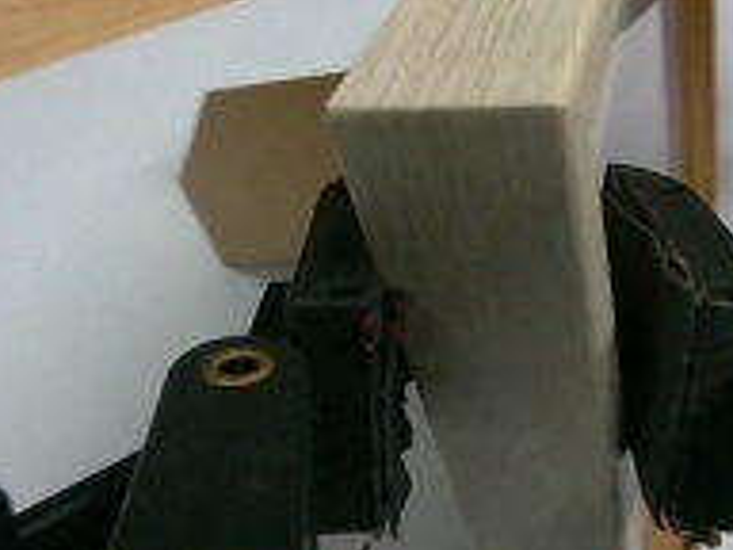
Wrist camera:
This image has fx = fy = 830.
In camera coordinates, the spot at (502, 521) has a depth of 10.1 cm.
The spot at (605, 525) has a depth from the camera of 9.7 cm.
In camera coordinates, the spot at (727, 13) has a depth of 46.0 cm.
As the crow flies, the spot at (631, 246) to the spot at (727, 13) is 43.9 cm.
The distance between the lens and the spot at (498, 284) is 8.0 cm.
The depth of the spot at (307, 368) is 7.8 cm.
A string stretched from the spot at (605, 525) to the spot at (502, 521) would measure 1.2 cm.
